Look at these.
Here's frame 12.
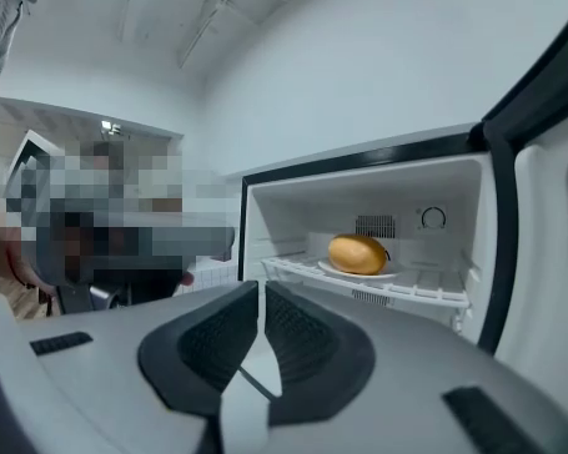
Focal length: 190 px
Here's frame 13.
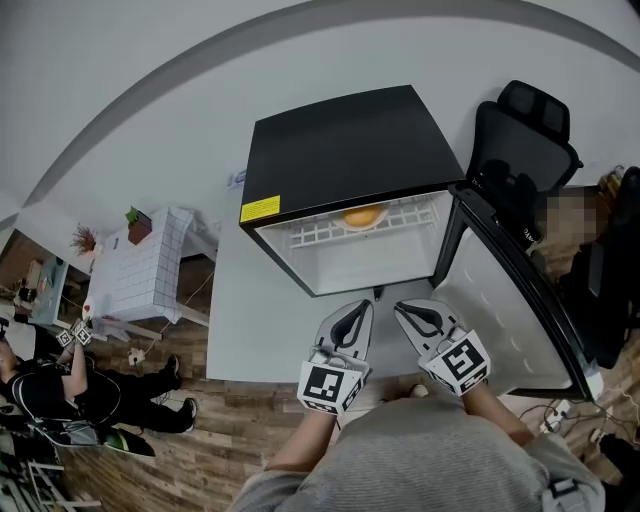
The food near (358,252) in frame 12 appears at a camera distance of 28.1 centimeters.
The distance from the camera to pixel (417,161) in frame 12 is 17.8 centimeters.
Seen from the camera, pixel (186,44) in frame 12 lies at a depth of 156.9 centimeters.
